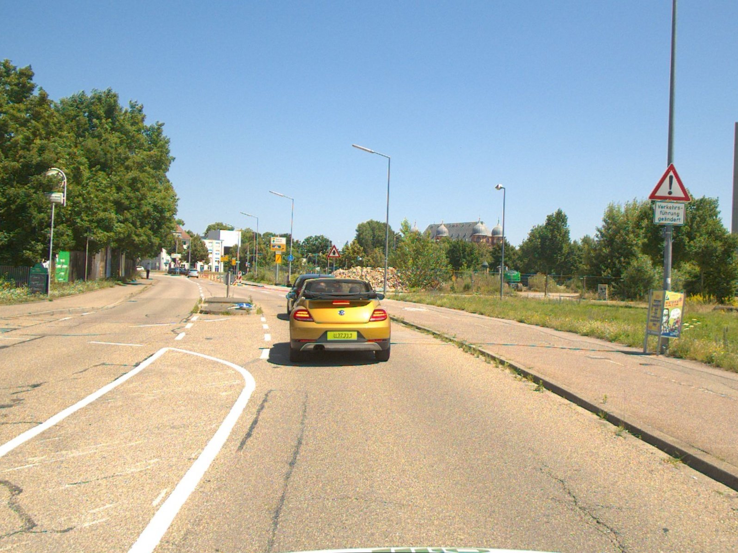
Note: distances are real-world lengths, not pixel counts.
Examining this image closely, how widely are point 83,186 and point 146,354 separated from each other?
100 ft

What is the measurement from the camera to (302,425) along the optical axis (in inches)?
308

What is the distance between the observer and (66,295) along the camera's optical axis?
31504mm

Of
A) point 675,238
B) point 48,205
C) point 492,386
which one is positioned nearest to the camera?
point 492,386

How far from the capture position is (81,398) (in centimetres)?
920

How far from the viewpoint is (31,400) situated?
9134 mm

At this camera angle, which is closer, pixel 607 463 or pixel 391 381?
pixel 607 463

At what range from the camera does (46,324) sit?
20910 millimetres

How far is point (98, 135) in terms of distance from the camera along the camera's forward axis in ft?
176

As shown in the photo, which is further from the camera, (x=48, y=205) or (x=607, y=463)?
(x=48, y=205)

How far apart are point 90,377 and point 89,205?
31.3 m

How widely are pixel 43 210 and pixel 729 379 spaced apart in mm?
27824

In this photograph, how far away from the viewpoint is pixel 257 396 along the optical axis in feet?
31.5

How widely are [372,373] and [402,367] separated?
756mm

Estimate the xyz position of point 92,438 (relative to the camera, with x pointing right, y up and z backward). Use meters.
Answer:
(-2.56, -1.43, -7.00)

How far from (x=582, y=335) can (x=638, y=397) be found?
400 inches

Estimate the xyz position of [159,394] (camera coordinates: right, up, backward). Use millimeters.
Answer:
(-2677, -1439, -9623)

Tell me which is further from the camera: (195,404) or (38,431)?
(195,404)

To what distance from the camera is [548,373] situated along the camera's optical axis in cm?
1138

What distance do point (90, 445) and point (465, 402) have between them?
4392 millimetres

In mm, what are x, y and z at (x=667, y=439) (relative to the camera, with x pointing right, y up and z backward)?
(2751, -1440, -6802)

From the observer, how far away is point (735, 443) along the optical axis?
661cm

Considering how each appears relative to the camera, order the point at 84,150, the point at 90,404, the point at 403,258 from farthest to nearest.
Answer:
the point at 403,258
the point at 84,150
the point at 90,404
